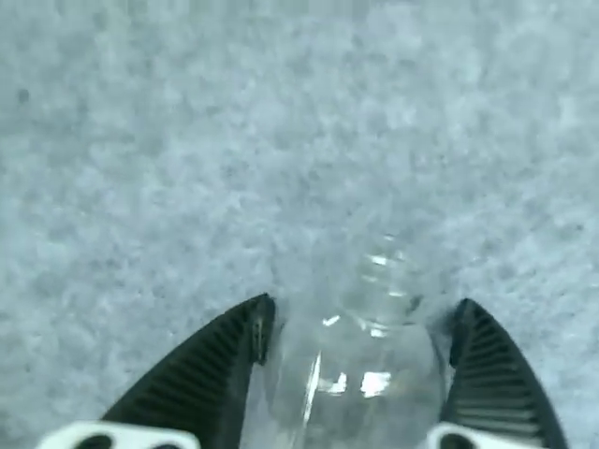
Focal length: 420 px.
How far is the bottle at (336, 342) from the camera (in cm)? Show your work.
Actual span: about 4.3 cm
Opposite edges: (272, 342), (433, 342)
Span in the image = 433 - 272 = 161 px
Depth = focal length * actual span / span in the image = 420 * 4.3 / 161 = 11.2 cm
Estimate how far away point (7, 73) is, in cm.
9.3
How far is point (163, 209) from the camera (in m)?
0.105
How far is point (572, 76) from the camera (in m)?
0.091
